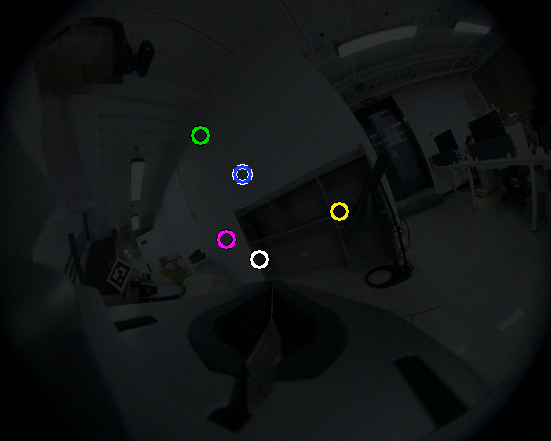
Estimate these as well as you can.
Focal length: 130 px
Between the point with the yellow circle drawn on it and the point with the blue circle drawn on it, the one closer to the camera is the point with the yellow circle drawn on it.
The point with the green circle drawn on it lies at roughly 1198 mm from the camera.
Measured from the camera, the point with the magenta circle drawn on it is 1350 mm away.
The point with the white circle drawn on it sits 960 mm from the camera.
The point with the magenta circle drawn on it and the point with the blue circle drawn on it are 736 mm apart.
